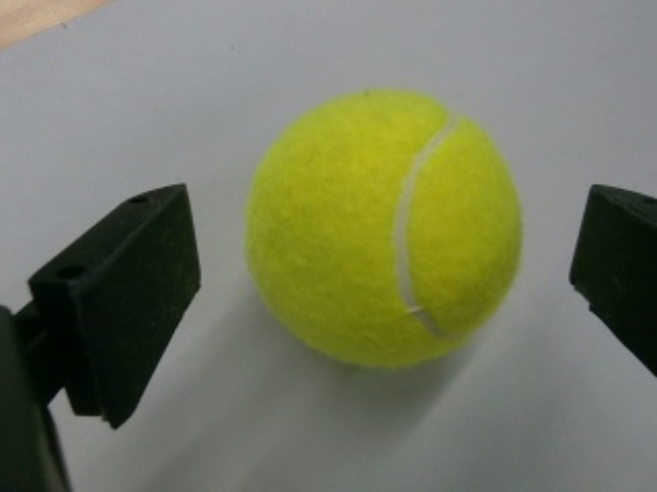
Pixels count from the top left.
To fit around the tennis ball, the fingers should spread 5.7 centimeters.
